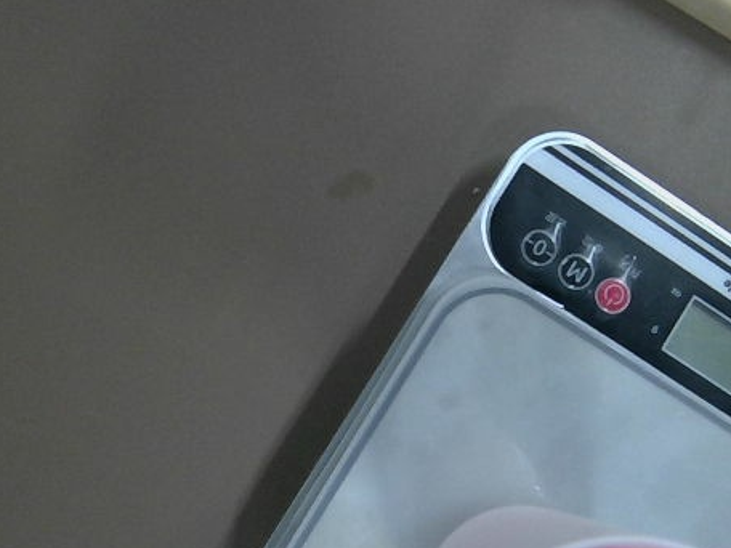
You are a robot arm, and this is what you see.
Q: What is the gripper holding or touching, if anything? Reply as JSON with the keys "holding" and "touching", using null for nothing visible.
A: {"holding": null, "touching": null}
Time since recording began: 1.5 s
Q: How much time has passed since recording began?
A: 1.5 seconds have passed since recording began.
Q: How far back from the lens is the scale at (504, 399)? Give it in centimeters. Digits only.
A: 22.3
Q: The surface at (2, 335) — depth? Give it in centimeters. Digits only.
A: 24.9
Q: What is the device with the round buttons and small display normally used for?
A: Weighing things
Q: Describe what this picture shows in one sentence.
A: A digital scale with a black control panel sits on a plain brownish-grey surface, with part of a pale pink rounded object on its platform.
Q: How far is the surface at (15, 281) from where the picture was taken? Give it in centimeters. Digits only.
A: 25.0
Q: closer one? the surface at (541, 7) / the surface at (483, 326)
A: surface at (483, 326)
